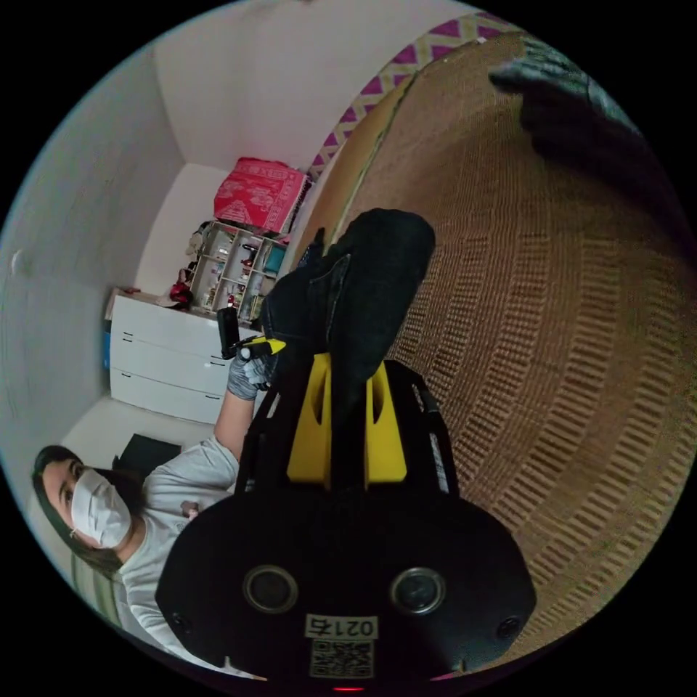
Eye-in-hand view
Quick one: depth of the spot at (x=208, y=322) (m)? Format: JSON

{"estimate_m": 2.71}

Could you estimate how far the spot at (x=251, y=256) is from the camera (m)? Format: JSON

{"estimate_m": 3.18}

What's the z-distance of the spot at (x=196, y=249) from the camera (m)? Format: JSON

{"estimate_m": 2.69}

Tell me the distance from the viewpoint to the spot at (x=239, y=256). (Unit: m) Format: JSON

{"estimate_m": 3.14}

